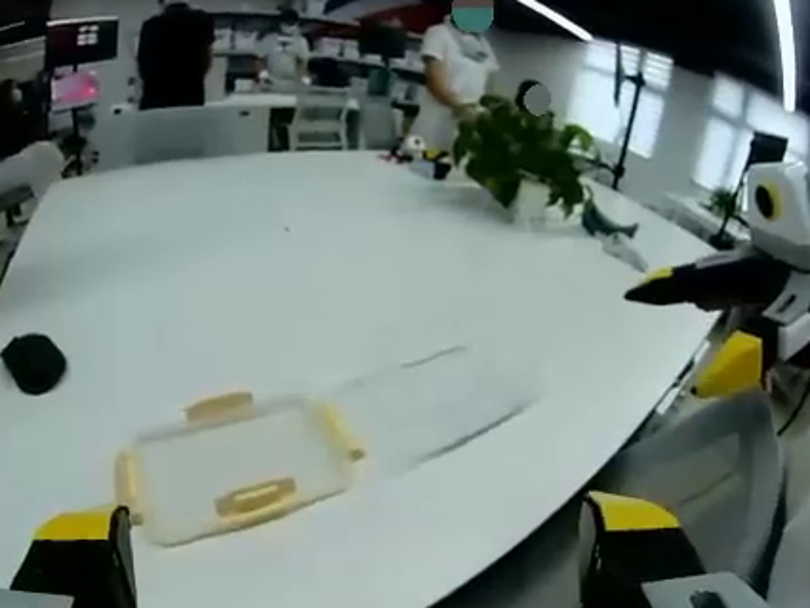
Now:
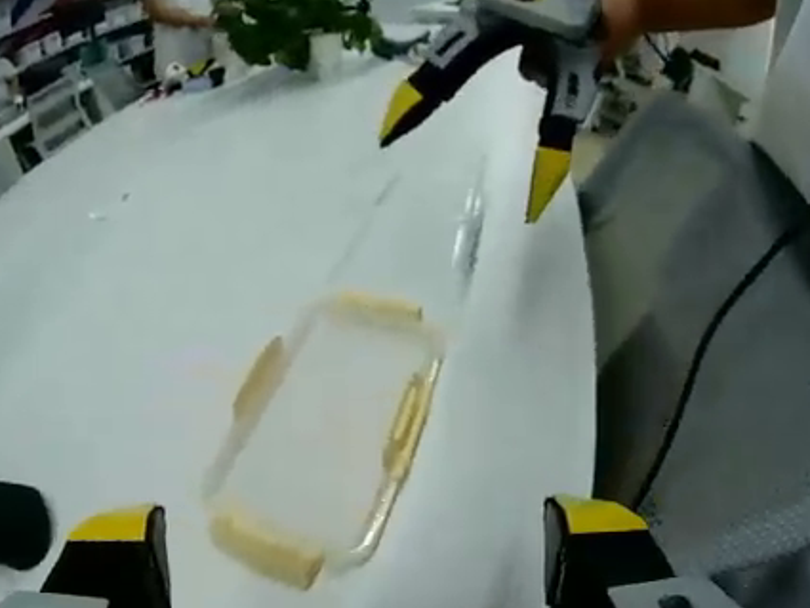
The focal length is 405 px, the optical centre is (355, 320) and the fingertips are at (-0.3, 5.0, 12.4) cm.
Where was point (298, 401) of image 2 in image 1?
[229, 440]
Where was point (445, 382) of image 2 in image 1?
[320, 507]
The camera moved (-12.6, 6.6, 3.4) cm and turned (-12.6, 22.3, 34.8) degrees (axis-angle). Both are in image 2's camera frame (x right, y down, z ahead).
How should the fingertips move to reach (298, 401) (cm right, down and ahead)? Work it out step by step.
Match in image 1: (229, 440)
Lens distortion: small
Corrected for the turn = (229, 440) rotated by (12.6, -22.3, -34.8) degrees = (132, 469)
Parallax in x = 132 - 298 = -166 px
Pixels from centre = 132 - 355 = -223 px
Depth = (focal length * move right - pixels from centre * move ahead) / parallax = (405 * (-12.6) - (-223) * 3.4) / (-166) = (-5103 - (-758.2)) / (-166) = -4344.8 / (-166) = 26.2 cm
Right of the camera ≈ -3.8 cm
Down from the camera ≈ 5.3 cm
Offset = (right, down, depth) - fingertips = (-3.8, 5.3, 26.2) - (-0.3, 5.0, 12.4) = (-3.5, 0.3, 13.8) cm
If I closed now, would that point be between the fingertips? no
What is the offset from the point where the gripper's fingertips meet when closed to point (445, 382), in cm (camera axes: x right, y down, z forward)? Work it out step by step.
Match in image 1: (320, 507)
Lens distortion: small
Corrected for the turn = (320, 507) rotated by (12.6, -22.3, -34.8) degrees = (258, 452)
Parallax in x = 258 - 445 = -187 px
Pixels from centre = 258 - 355 = -97 px
Depth = (focal length * move right - pixels from centre * move ahead) / parallax = (405 * (-12.6) - (-97) * 3.4) / (-187) = (-5103 - (-329.8)) / (-187) = -4773.2 / (-187) = 25.5 cm
Right of the camera ≈ 5.8 cm
Down from the camera ≈ 4.0 cm
Offset = (right, down, depth) - fingertips = (5.8, 4.0, 25.5) - (-0.3, 5.0, 12.4) = (6.1, -1.0, 13.1) cm
If I closed now, would that point be between the fingertips? no
